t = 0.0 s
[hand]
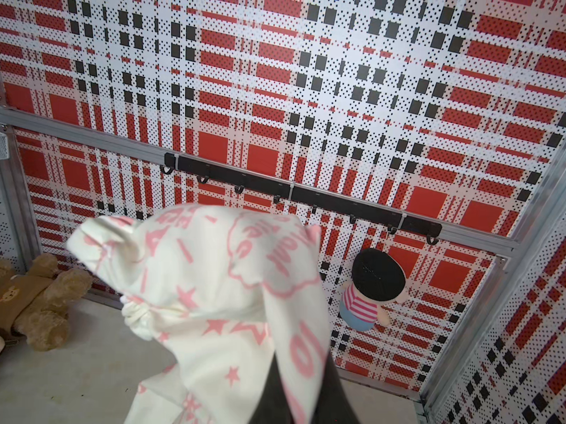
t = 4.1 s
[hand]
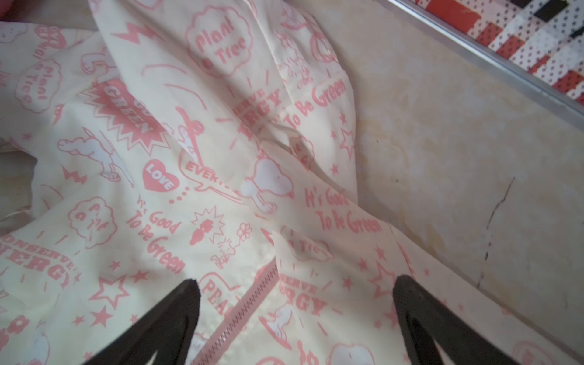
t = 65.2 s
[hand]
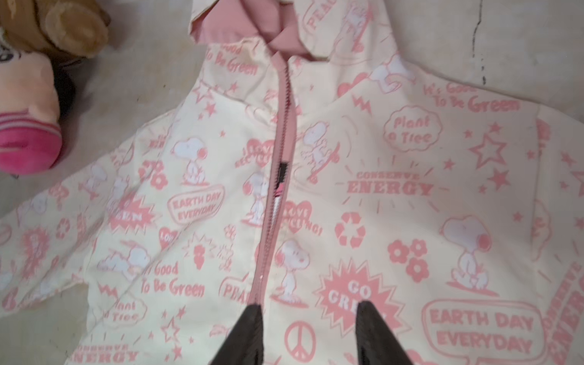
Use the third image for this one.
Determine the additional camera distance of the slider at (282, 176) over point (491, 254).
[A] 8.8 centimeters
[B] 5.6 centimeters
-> [A] 8.8 centimeters
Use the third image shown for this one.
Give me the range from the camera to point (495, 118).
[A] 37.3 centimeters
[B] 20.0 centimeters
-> [B] 20.0 centimeters
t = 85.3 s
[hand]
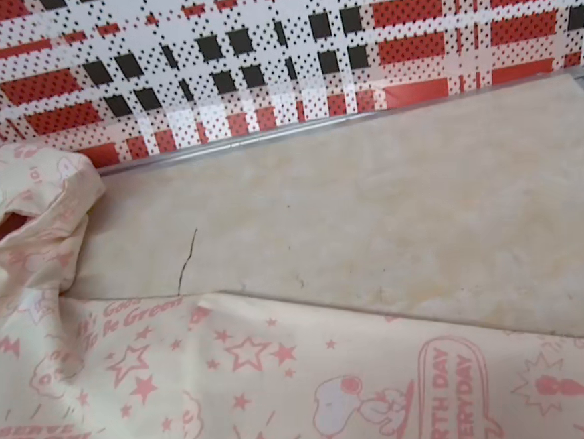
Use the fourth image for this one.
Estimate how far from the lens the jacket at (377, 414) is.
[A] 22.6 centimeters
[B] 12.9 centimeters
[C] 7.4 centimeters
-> [A] 22.6 centimeters
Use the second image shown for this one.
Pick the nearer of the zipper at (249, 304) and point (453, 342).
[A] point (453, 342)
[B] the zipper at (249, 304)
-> [A] point (453, 342)
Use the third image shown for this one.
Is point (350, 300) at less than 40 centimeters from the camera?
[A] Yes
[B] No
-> [A] Yes
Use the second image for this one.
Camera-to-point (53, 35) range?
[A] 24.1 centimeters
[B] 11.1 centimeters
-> [A] 24.1 centimeters
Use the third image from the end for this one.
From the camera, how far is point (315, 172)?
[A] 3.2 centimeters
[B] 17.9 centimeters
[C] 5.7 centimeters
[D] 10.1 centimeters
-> [B] 17.9 centimeters
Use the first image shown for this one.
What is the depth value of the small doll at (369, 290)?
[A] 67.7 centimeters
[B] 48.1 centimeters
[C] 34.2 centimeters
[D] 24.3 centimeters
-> [B] 48.1 centimeters
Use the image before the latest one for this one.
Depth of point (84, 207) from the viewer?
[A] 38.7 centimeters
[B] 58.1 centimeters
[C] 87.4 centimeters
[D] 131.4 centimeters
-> [A] 38.7 centimeters
